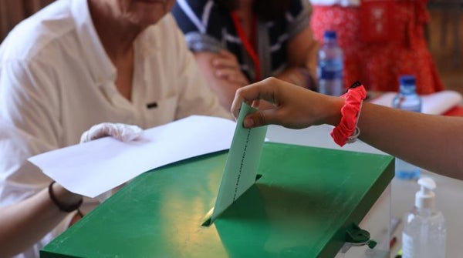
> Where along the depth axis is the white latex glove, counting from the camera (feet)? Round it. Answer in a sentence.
I'd say 5 feet.
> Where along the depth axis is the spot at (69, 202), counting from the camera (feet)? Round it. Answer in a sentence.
I'd say 5 feet.
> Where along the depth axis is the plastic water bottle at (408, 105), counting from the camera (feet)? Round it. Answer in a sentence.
I'd say 7 feet.
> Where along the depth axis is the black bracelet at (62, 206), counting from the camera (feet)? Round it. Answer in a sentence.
I'd say 5 feet.
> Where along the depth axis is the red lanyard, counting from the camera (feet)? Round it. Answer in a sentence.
I'd say 8 feet.
